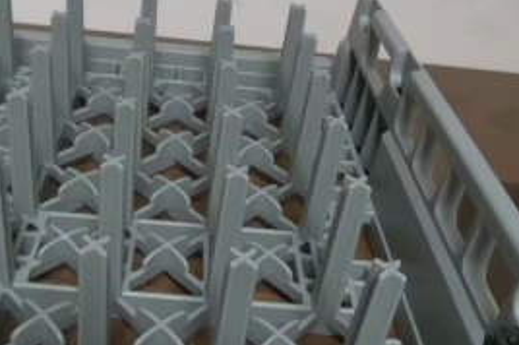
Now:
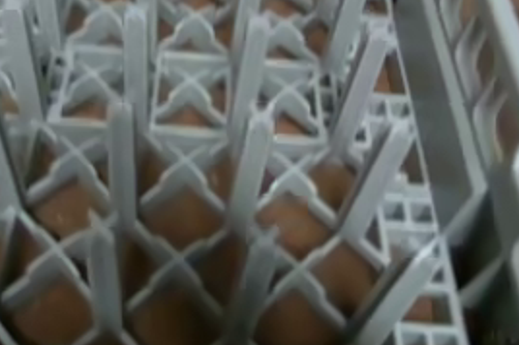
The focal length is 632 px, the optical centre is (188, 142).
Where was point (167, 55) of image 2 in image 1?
[142, 222]
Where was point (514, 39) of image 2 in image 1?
[492, 188]
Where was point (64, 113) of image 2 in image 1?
[32, 278]
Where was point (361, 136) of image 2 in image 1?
[346, 303]
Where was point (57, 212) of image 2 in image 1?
out of view
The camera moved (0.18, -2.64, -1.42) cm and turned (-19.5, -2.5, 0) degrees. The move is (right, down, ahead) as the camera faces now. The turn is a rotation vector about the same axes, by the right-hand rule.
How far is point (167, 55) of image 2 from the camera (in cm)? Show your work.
Match in image 1: (142, 222)
Lens distortion: small
Without the rotation = (142, 222) rotated by (19.5, 2.5, 0) degrees = (169, 4)
Parallax in y = 4 - 55 = -51 px
Pixels from centre = 4 - 142 = -138 px
Depth = (focal length · move down - pixels from centre · move ahead) / parallax = (632 · (-2.64) - (-138) · (-1.42)) / (-51) = (-1668.48 - 195.96) / (-51) = -1864.44 / (-51) = 36.6 cm
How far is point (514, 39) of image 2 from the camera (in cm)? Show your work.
Match in image 1: (492, 188)
Lens distortion: small
Without the rotation = (492, 188) rotated by (19.5, 2.5, 0) degrees = (538, -33)
Parallax in y = -33 - 39 = -72 px
Pixels from centre = -33 - 142 = -175 px
Depth = (focal length · move down - pixels from centre · move ahead) / parallax = (632 · (-2.64) - (-175) · (-1.42)) / (-72) = (-1668.48 - 248.5) / (-72) = -1916.98 / (-72) = 26.6 cm
